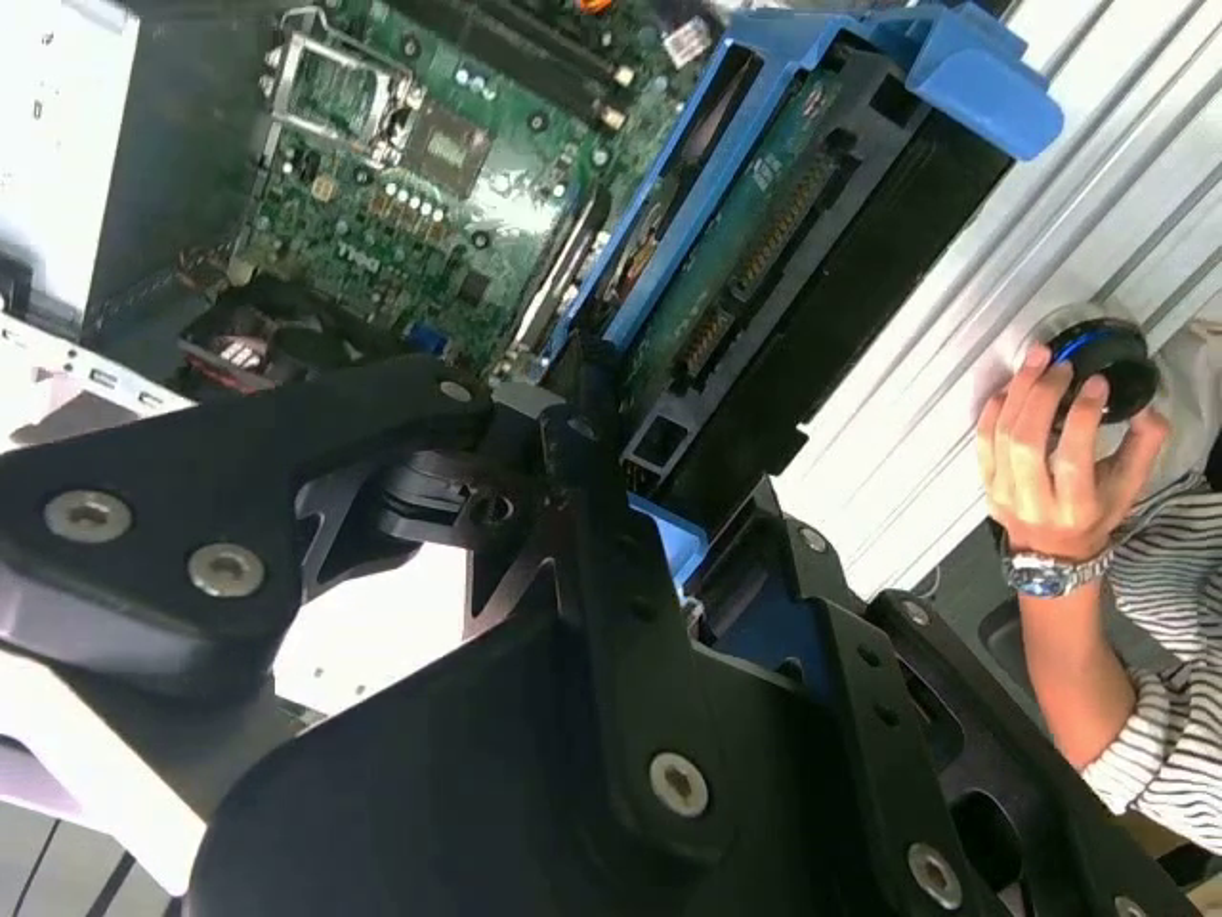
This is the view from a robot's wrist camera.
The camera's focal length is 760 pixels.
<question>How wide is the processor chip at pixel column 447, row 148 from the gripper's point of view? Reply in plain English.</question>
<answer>Somewhere near 41mm.</answer>
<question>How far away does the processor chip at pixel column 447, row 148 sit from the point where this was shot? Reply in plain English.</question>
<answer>It's roughly 421mm from the lens.</answer>
